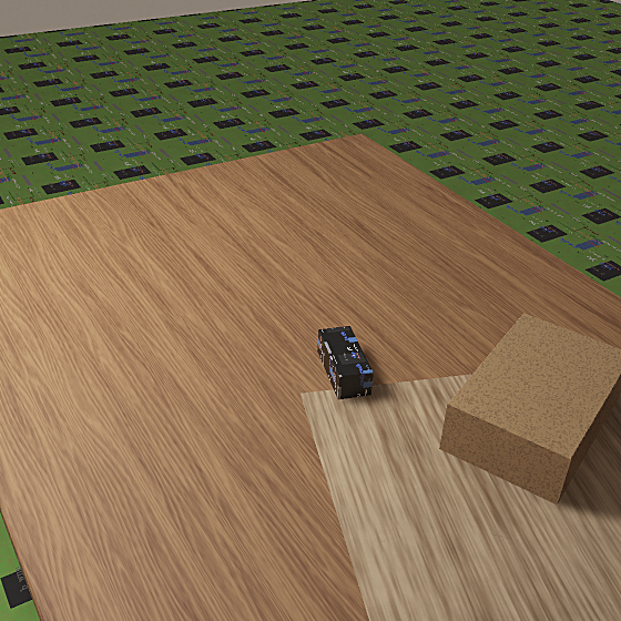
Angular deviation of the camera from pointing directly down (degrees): 55 degrees
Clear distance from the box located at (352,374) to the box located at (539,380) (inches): 4.2 inches
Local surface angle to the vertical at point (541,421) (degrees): 90 degrees
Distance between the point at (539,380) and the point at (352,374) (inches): 8.3 inches
